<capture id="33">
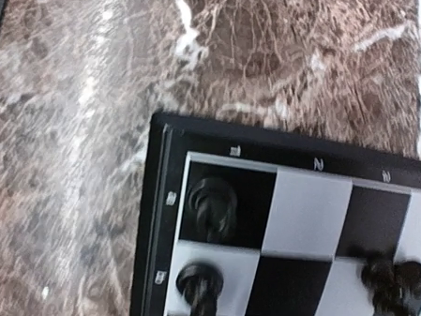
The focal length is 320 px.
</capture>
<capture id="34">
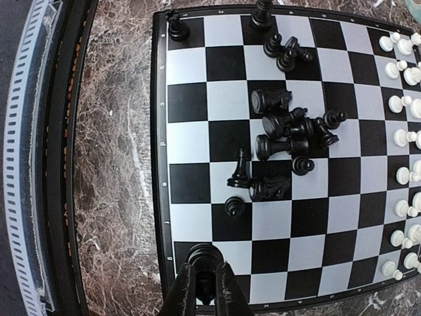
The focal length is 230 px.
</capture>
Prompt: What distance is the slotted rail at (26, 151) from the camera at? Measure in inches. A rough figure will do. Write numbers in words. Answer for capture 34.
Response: Eight inches

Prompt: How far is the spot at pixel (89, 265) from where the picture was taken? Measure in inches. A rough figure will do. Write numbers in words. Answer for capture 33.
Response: Five inches

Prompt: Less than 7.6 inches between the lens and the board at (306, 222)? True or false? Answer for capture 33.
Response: True

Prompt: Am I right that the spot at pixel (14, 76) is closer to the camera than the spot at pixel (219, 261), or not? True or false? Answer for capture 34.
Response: False

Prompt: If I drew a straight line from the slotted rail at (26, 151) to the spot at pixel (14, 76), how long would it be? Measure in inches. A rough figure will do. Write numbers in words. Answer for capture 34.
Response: Four inches

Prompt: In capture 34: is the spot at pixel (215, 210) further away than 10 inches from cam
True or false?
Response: False

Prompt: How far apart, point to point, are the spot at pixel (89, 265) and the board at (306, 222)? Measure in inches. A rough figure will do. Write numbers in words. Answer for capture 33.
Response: Four inches

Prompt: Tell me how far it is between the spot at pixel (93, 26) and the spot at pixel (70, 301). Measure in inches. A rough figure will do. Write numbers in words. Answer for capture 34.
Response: Thirteen inches

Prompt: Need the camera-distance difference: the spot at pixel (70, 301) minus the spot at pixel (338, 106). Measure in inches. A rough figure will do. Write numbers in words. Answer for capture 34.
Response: Two inches

